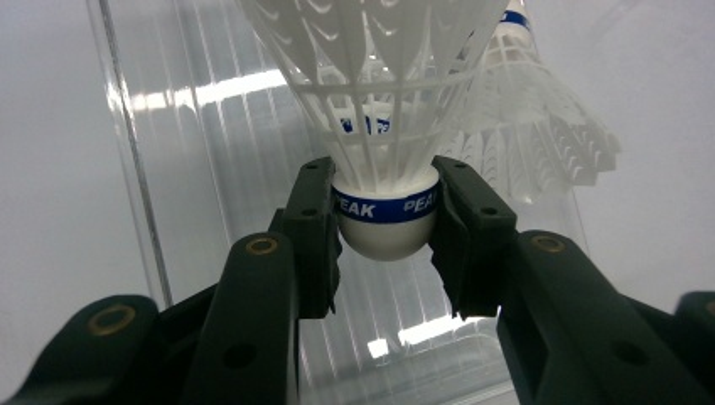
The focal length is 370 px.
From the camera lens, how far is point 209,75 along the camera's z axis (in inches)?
5.85

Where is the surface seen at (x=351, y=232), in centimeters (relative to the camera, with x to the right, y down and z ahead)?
(-0.2, 0.8, 9.8)

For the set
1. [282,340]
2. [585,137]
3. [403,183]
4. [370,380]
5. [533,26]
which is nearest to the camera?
[282,340]

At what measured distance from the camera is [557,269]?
0.069 metres

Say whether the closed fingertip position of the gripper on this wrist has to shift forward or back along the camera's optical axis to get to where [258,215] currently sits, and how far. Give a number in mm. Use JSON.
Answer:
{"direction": "forward", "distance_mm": 39}

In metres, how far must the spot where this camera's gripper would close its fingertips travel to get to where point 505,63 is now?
0.074

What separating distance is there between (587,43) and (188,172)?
0.193 meters

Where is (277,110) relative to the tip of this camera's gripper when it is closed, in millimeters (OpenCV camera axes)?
(-38, -34, 44)

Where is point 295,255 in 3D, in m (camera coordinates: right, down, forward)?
(-0.014, 0.012, 0.082)

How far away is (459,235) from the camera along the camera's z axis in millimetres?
84

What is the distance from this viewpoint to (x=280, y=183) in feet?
0.489

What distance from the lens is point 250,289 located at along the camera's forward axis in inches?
2.54

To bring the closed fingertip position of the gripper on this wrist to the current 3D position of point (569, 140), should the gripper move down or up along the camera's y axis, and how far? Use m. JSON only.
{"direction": "up", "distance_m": 0.018}

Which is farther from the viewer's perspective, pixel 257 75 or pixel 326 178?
pixel 257 75

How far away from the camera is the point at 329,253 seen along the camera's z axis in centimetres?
8.6

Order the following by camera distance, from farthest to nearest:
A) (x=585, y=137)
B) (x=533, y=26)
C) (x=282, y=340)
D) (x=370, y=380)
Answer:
(x=533, y=26) → (x=370, y=380) → (x=585, y=137) → (x=282, y=340)

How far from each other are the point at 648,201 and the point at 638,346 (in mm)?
159

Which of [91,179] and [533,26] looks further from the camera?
[533,26]

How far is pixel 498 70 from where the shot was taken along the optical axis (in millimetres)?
137

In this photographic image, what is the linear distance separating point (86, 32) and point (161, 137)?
0.050 meters

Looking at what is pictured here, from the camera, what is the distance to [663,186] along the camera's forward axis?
176mm

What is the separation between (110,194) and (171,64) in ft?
0.185

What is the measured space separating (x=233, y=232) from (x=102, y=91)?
75mm

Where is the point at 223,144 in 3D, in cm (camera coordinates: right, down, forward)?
(-5.4, -2.4, 14.7)

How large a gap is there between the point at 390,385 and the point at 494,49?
13.7 cm

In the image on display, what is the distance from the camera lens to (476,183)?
0.094 m

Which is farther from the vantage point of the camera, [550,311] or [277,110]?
[277,110]
